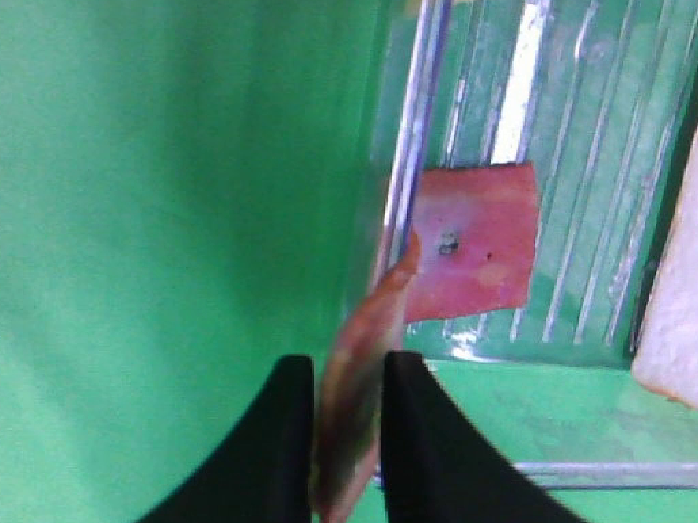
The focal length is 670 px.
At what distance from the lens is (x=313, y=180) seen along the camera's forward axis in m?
0.18

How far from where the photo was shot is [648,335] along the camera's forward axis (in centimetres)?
20.5

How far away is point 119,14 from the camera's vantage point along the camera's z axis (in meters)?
0.15

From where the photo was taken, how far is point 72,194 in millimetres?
165

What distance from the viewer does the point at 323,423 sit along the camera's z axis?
114 mm

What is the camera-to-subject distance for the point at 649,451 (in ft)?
0.59

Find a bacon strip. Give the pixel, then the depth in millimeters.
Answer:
[473,241], 190 millimeters

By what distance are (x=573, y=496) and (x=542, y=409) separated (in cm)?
6.3

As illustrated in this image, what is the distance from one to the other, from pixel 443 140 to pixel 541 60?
0.03 meters

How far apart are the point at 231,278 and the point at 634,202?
0.397ft

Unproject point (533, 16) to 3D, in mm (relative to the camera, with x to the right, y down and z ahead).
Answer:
(49, -65, 176)

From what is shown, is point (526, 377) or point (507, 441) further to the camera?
point (526, 377)

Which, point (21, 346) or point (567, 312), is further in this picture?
point (567, 312)

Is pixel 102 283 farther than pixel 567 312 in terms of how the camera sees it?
No

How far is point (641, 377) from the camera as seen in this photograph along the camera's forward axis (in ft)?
0.69

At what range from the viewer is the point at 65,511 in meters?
0.19

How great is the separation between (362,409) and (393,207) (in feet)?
0.14

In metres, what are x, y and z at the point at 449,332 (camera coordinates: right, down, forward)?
(0.030, 0.021, 0.201)
